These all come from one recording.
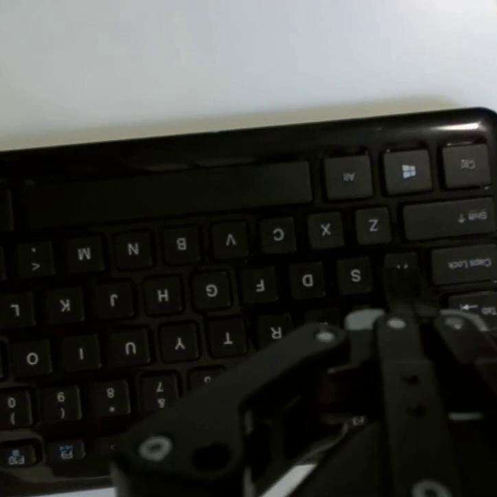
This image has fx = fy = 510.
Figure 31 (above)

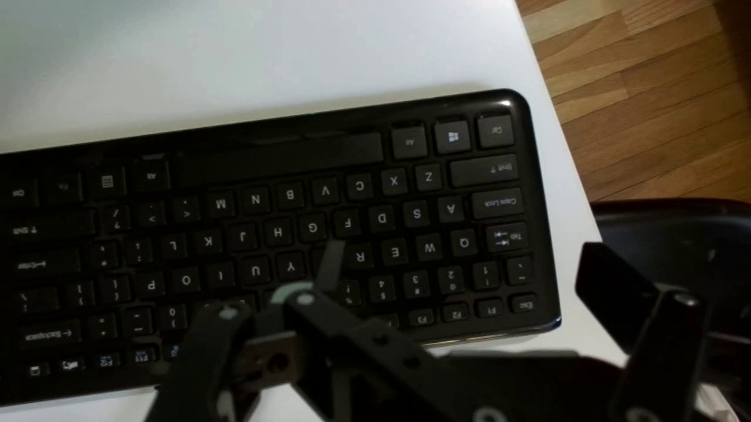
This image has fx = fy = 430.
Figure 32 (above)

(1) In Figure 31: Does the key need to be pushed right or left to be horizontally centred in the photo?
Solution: right
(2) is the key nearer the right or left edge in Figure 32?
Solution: left
